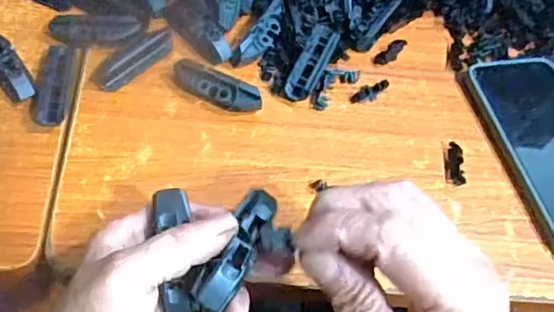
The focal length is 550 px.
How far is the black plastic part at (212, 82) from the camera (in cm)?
41.0
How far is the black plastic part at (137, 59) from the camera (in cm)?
43.2
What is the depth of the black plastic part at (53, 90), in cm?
40.7
